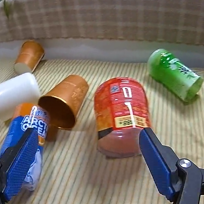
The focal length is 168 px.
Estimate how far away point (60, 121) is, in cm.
29.8
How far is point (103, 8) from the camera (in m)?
0.36
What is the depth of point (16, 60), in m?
0.41
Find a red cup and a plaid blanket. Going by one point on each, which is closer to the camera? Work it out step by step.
Red cup: at (120, 114), depth ≈ 20.1 cm
Plaid blanket: at (114, 13), depth ≈ 35.7 cm
Comparison: 20.1 < 35.7
Closer: red cup
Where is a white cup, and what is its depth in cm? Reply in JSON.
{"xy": [13, 92], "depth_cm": 28.8}
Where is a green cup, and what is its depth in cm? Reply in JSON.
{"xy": [174, 74], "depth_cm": 29.1}
